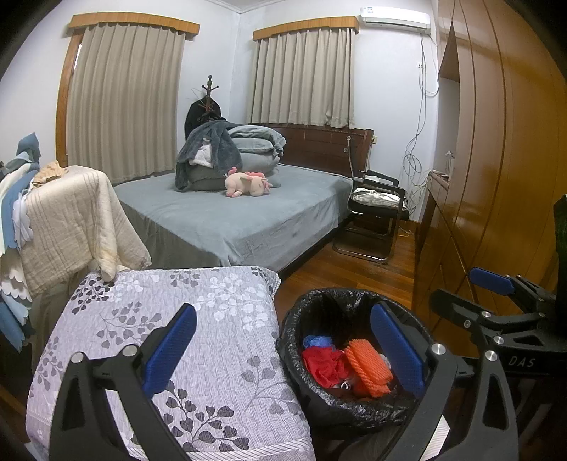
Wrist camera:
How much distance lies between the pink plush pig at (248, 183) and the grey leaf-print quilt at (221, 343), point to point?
Best guess: 1.14 metres.
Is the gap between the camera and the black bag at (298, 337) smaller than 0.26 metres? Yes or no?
no
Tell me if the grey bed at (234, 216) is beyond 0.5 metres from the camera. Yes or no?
yes
